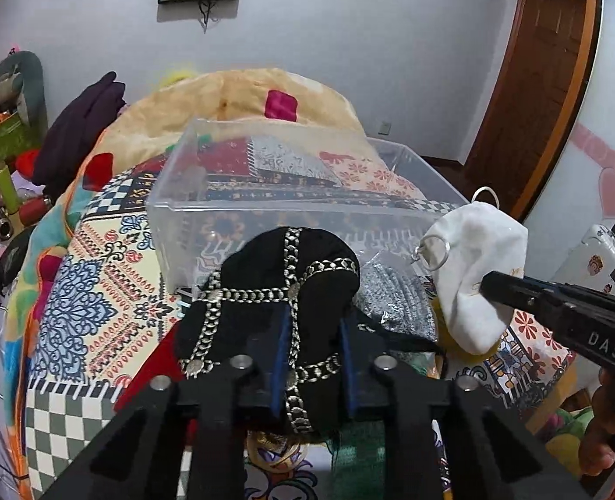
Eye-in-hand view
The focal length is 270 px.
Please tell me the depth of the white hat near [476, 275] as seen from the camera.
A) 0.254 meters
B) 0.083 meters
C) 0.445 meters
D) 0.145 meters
D)
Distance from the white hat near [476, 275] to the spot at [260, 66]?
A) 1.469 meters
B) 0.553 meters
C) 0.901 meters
A)
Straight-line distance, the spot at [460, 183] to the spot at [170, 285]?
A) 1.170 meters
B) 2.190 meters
B)
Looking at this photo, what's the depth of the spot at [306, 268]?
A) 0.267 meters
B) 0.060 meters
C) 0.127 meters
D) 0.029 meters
C)
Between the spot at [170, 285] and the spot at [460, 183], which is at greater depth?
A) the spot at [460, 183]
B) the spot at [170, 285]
A)
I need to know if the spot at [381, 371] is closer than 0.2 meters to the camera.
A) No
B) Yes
B)
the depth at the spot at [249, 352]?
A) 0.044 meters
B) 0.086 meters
B)
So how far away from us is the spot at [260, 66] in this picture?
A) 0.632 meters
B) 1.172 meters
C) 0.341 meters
B)
